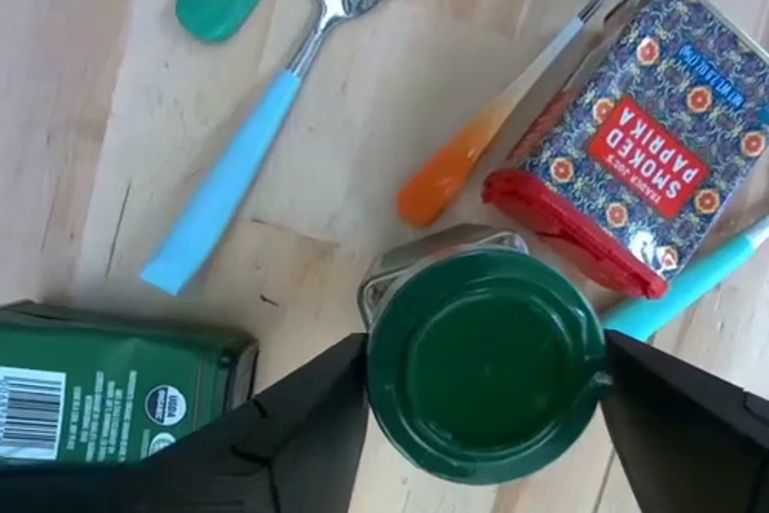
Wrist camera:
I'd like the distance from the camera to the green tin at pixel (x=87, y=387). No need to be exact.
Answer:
6 in.
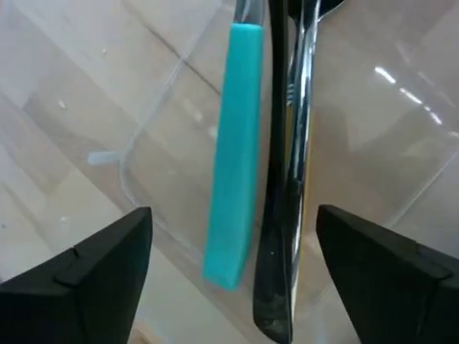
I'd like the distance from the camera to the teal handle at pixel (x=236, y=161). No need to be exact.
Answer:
4 in.
